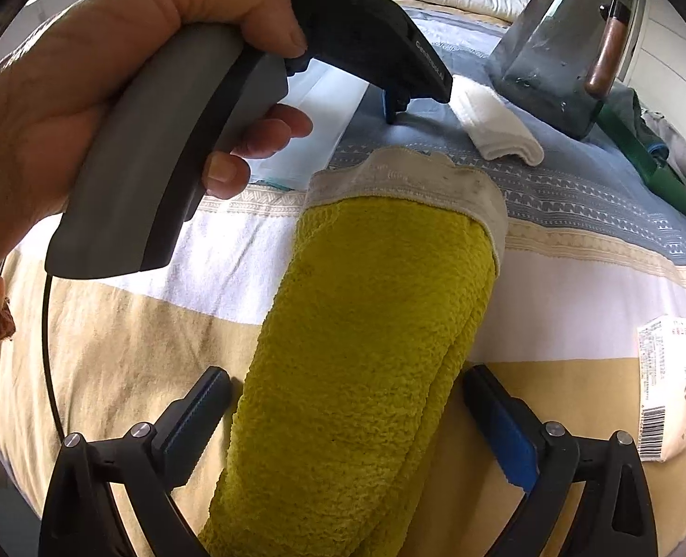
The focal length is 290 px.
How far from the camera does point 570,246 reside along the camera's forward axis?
11.4 centimetres

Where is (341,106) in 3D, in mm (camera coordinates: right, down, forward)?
(-2, -117, 172)

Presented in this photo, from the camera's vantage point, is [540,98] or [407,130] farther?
[540,98]

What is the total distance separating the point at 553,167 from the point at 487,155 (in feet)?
0.179

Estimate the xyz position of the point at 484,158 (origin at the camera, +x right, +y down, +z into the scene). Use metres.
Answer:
(0.083, -0.072, 0.147)

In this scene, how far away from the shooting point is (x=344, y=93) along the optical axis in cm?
18.2

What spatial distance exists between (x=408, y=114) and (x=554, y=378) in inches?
6.83

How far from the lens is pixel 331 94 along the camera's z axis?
0.182 meters

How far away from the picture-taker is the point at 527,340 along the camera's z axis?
96 millimetres

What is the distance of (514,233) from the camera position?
0.120 metres

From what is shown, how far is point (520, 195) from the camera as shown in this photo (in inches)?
5.19

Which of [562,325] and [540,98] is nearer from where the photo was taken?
[562,325]

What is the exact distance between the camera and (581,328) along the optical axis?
9.4 centimetres

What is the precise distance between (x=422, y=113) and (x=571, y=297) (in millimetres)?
148

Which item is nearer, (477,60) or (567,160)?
(567,160)

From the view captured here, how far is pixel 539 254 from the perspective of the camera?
0.370ft

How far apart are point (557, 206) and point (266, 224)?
0.517ft
